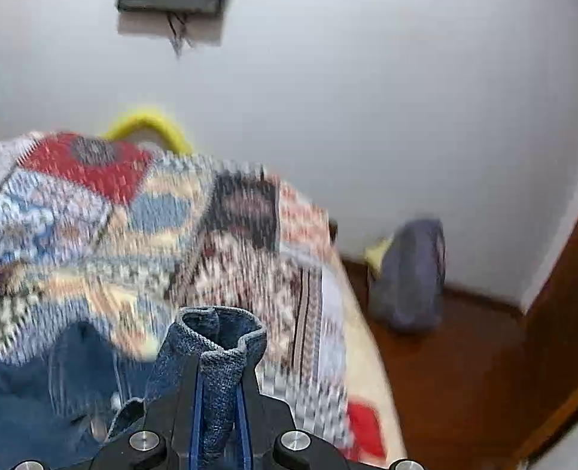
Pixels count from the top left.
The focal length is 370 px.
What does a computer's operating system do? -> It manages the computer's hardware and lets other programs run on it.
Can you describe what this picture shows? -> A gripper is at a piece of blue denim on a bed with a colourful patchwork cover, with a pale wall behind and a grey bag-like object on the brown floor to the right.
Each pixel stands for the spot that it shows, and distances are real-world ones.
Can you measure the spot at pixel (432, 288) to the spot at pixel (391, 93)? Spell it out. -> Seventy-nine centimetres.
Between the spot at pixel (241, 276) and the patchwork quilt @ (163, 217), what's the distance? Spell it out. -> Twenty centimetres.
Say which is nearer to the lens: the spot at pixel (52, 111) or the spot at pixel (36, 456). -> The spot at pixel (36, 456).
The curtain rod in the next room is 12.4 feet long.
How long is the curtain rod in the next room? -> The curtain rod in the next room is 12.4 feet long.
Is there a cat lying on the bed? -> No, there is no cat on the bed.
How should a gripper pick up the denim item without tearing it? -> Pinch a thick fold of the denim gently but firmly and lift it slowly so that it doesn't snag.
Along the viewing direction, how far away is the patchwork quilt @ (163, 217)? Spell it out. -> Sixty-four centimetres.
